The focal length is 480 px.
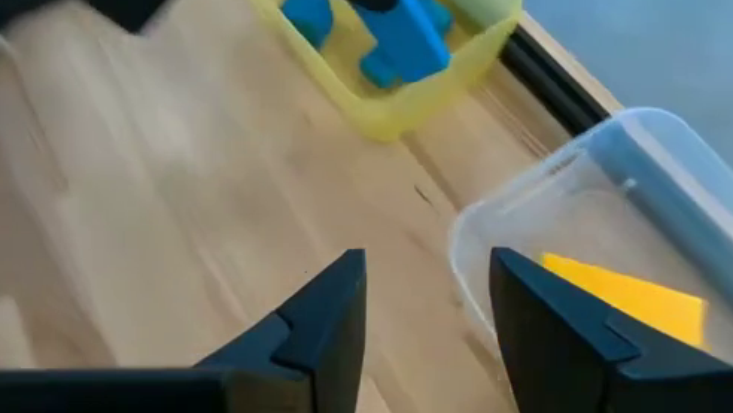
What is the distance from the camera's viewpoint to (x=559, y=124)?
33.3 centimetres

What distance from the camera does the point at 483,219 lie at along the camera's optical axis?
1.023 ft

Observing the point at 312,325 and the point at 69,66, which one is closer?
the point at 312,325

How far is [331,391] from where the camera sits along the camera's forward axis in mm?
72

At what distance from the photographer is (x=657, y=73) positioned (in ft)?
4.227

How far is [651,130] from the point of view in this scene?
0.289 meters

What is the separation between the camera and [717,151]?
3.927ft

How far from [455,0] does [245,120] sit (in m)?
0.178

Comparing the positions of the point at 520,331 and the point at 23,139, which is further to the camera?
the point at 23,139

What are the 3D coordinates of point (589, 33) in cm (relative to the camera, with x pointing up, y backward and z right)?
(50.1, -135.1, 64.7)

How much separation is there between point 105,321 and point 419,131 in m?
0.237

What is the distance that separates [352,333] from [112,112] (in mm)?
350

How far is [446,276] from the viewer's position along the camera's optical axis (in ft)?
0.989

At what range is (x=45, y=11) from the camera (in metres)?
0.409

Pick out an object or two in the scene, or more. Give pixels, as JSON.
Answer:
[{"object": "clear bin", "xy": [647, 199]}]

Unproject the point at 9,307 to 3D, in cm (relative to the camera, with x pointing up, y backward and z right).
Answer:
(-6.4, -31.8, -22.7)

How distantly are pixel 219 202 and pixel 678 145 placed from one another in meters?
0.299

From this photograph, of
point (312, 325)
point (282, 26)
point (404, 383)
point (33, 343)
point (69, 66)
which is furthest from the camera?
point (69, 66)
